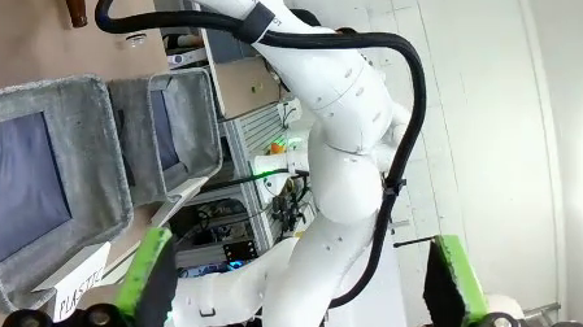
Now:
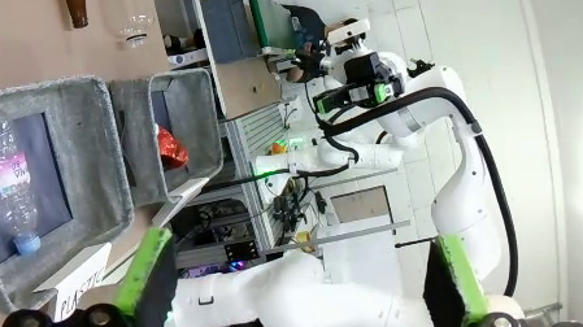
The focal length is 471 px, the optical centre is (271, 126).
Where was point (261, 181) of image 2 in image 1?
[260, 180]
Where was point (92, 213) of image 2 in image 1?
[92, 212]
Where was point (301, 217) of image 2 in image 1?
[300, 216]
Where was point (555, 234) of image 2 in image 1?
[553, 234]
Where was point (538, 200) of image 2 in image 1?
[536, 200]
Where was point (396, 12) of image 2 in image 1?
[395, 12]
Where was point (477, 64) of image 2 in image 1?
[475, 64]
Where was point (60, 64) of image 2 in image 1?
[59, 63]
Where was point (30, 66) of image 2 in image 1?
[29, 66]
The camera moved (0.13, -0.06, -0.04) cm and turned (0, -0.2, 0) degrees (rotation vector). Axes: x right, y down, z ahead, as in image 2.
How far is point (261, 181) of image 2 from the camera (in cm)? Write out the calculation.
Match in image 1: (260, 180)
Lens distortion: small
Corrected for the turn = (260, 180) rotated by (0, 0.2, 0) degrees = (262, 180)
Parallax in x = 262 − 261 = 1 px, too small to triangulate
Estimated depth ≈ 208.9 cm
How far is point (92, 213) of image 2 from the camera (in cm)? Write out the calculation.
Match in image 1: (92, 212)
Lens distortion: too large to triangulate
Estimated depth ≈ 64.8 cm
